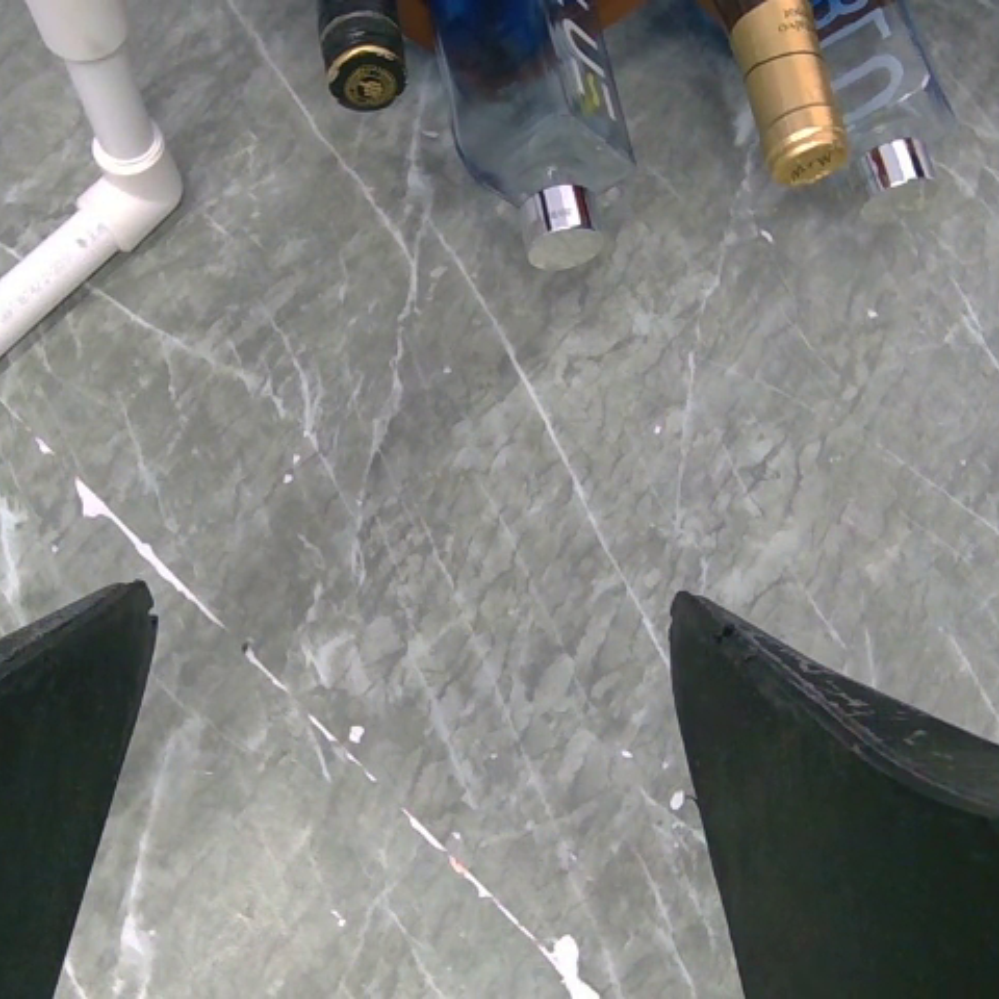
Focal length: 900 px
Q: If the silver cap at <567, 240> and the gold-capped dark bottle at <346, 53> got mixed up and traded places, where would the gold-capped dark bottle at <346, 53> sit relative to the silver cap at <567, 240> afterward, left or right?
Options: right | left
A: right
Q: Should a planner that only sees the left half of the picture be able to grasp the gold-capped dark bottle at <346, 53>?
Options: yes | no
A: yes
